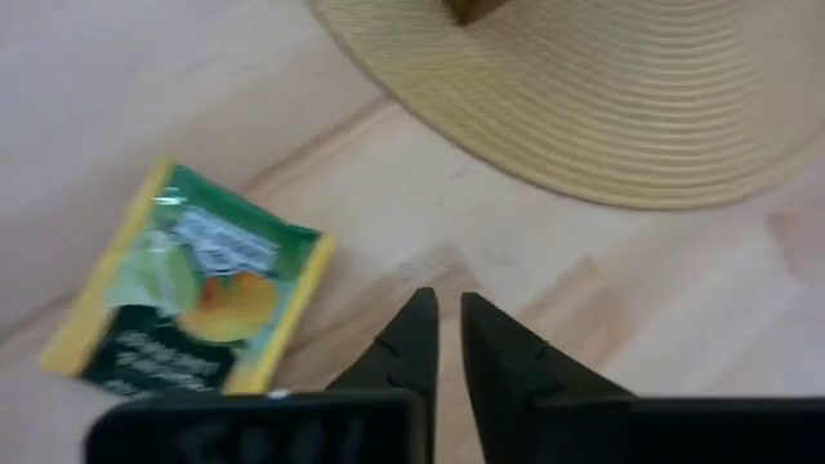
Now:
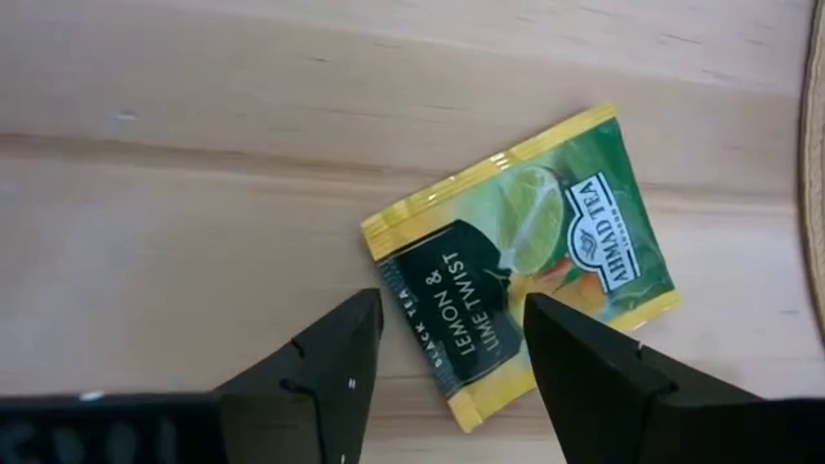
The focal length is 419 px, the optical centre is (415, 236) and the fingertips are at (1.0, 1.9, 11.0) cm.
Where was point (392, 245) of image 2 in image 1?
[72, 360]
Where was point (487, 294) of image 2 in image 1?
[174, 341]
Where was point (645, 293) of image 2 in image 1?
[299, 253]
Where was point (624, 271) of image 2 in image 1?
[262, 253]
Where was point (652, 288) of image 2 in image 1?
[301, 245]
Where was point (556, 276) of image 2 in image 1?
[216, 293]
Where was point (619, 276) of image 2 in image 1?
[264, 258]
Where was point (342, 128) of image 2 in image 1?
out of view
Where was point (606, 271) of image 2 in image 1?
[250, 263]
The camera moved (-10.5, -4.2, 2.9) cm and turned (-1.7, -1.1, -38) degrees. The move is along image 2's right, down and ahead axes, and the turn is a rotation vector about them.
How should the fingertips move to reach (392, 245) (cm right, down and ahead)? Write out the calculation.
Match in image 1: (72, 360)
Lens distortion: small
Without the rotation = (72, 360) rotated by (1.7, 1.1, 38) degrees = (85, 115)
Parallax in x = 85 - 392 = -307 px
Pixels from centre = 85 - 415 = -330 px
Depth = (focal length * move right - pixels from centre * move ahead) / parallax = (419 * (-10.5) - (-330) * 2.9) / (-307) = (-4399.5 - (-957)) / (-307) = -3442.5 / (-307) = 11.2 cm
Right of the camera = (x - centre x) * depth / focal length = (392 - 415) * 11.2 / 419 = -0.6 cm
Down from the camera = (y - centre y) * depth / focal length = (245 - 236) * 11.2 / 419 = 0.2 cm
Offset = (right, down, depth) - fingertips = (-0.6, 0.2, 11.2) - (1.0, 1.9, 11.0) = (-1.6, -1.7, 0.2) cm
Between the fingers? maybe
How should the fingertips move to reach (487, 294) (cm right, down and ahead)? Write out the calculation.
Match in image 1: (174, 341)
Lens distortion: small
Without the rotation = (174, 341) rotated by (1.7, 1.1, 38) degrees = (175, 162)
Parallax in x = 175 - 487 = -312 px
Pixels from centre = 175 - 415 = -240 px
Depth = (focal length * move right - pixels from centre * move ahead) / parallax = (419 * (-10.5) - (-240) * 2.9) / (-312) = (-4399.5 - (-696)) / (-312) = -3703.5 / (-312) = 11.9 cm
Right of the camera = (x - centre x) * depth / focal length = (487 - 415) * 11.9 / 419 = 2.0 cm
Down from the camera = (y - centre y) * depth / focal length = (294 - 236) * 11.9 / 419 = 1.6 cm
Offset = (right, down, depth) - fingertips = (2.0, 1.6, 11.9) - (1.0, 1.9, 11.0) = (1.0, -0.3, 0.9) cm
Between the fingers? maybe
